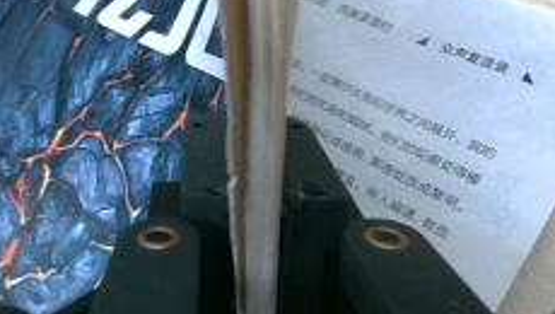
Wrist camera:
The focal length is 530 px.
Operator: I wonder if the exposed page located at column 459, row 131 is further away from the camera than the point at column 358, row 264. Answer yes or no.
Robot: Yes
